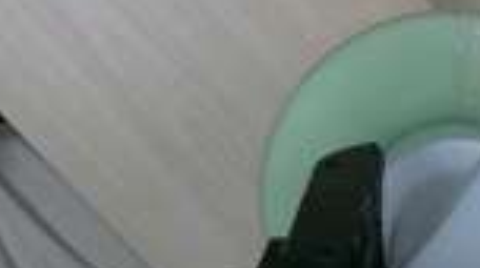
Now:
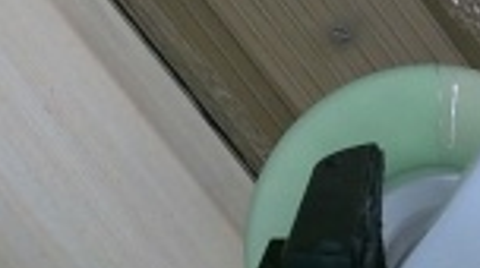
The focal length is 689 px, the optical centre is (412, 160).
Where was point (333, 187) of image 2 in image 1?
on the gripper
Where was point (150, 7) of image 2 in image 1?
out of view
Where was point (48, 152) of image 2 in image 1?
out of view
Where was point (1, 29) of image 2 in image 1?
out of view
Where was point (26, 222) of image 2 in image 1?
out of view
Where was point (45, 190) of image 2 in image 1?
out of view
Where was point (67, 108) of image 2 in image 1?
out of view
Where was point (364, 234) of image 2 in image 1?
on the gripper
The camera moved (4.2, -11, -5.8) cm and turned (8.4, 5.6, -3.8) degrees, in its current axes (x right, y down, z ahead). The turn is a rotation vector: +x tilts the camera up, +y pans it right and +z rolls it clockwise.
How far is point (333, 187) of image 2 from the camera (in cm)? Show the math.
Match in image 1: it moves with the camera, so can't triangulate
Depth ≈ 9.4 cm
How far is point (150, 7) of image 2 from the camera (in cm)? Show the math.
Match in image 1: out of view, so can't triangulate
Depth ≈ 36.2 cm
